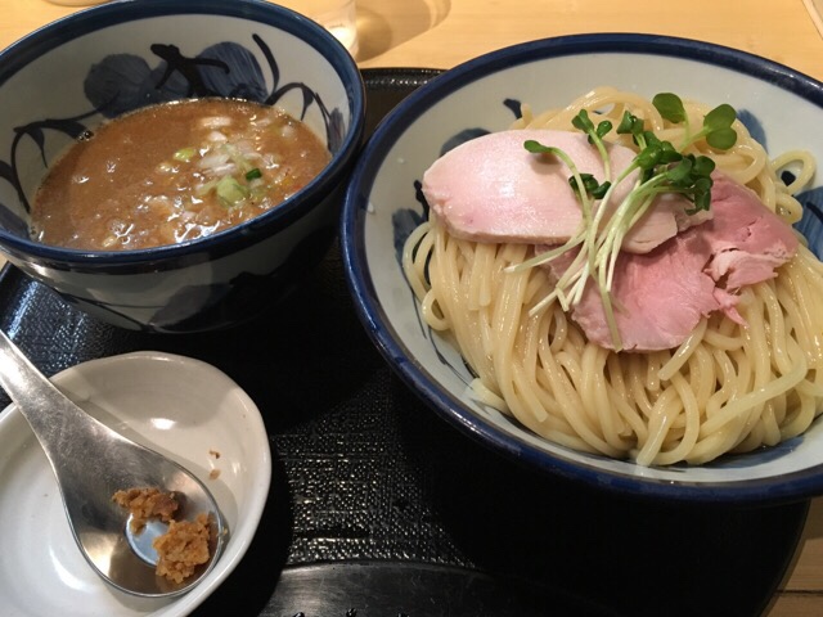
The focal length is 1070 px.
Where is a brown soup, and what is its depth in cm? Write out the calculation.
Location: (174, 174)
Endpoints: (32, 212), (318, 140)
Span in pixels = √((318 - 32)² + (212 - 140)²) = 295 px
Real span ≈ 12.4 cm
Distance from the camera = focal length · real span / span in pixels = 1070 · 12.4 / 295 = 45.0 cm
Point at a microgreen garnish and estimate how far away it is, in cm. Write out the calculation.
Location: (625, 214)
Endpoints: (533, 311), (720, 106)
Span in pixels = √((720 - 533)² + (311 - 106)²) = 277 px
Real span ≈ 9.9 cm
Distance from the camera = focal length · real span / span in pixels = 1070 · 9.9 / 277 = 38.2 cm
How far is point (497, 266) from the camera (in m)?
0.403
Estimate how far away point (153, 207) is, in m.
0.436
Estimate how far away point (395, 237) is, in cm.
41.3
